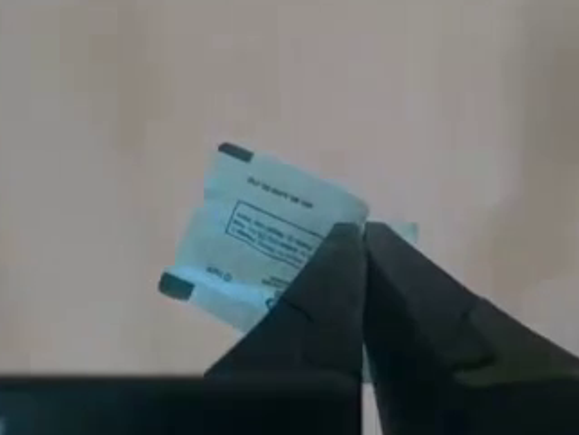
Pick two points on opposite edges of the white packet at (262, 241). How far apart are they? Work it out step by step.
Physical span ≈ 3.3 cm
Opposite edges: (224, 319), (299, 169)
Span in the image = √((299 - 224)² + (319 - 169)²) = 168 px
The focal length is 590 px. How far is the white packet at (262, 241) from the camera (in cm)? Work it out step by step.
Depth = focal length · physical span / span in the image = 590 · 3.3 / 168 = 11.6 cm
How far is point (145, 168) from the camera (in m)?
0.23
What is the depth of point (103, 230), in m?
0.23
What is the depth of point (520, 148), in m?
0.28
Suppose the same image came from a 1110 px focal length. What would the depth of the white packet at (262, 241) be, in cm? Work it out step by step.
Depth = focal length · physical span / span in the image = 1110 · 3.3 / 168 = 21.8 cm
